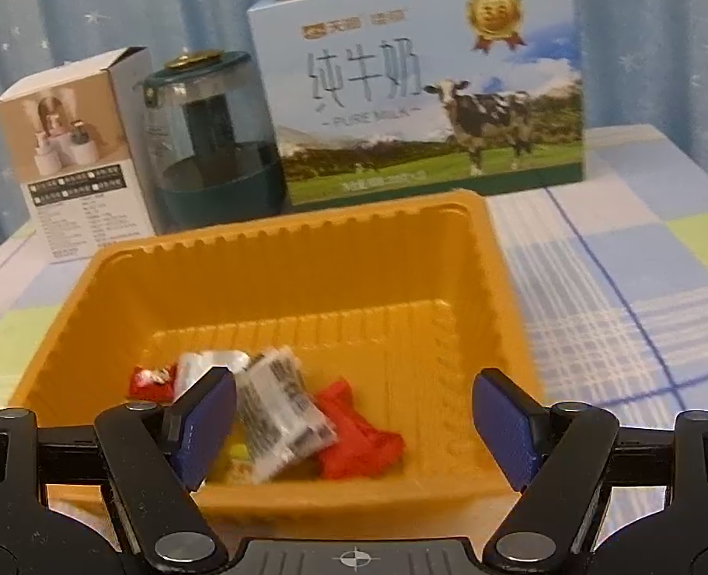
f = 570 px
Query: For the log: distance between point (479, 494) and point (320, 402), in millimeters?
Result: 127 mm
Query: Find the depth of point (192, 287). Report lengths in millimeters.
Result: 398 mm
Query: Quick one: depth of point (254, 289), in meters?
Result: 0.395 m
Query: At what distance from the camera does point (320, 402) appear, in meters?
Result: 0.312 m
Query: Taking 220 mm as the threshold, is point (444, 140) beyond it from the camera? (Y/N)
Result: Y
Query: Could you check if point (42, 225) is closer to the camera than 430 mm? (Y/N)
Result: N
